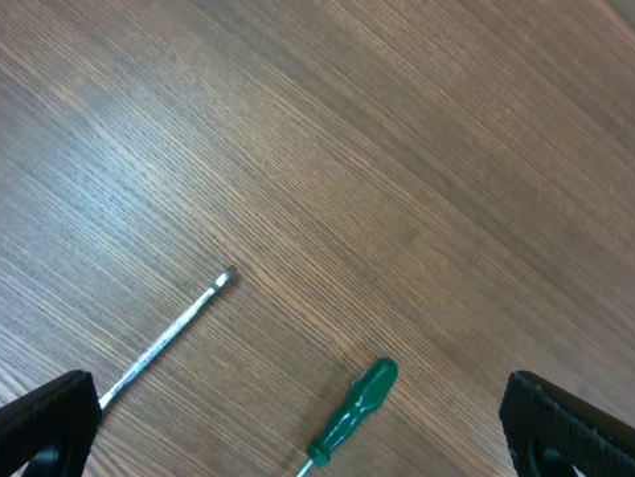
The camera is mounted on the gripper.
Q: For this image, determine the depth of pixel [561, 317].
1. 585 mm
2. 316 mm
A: 2. 316 mm
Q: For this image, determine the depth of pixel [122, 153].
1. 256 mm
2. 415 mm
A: 1. 256 mm
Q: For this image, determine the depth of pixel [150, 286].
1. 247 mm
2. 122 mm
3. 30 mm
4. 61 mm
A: 1. 247 mm
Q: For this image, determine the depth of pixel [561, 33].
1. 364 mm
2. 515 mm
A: 1. 364 mm
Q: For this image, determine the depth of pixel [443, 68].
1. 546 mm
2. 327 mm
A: 2. 327 mm
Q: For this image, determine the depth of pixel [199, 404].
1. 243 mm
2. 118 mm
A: 1. 243 mm
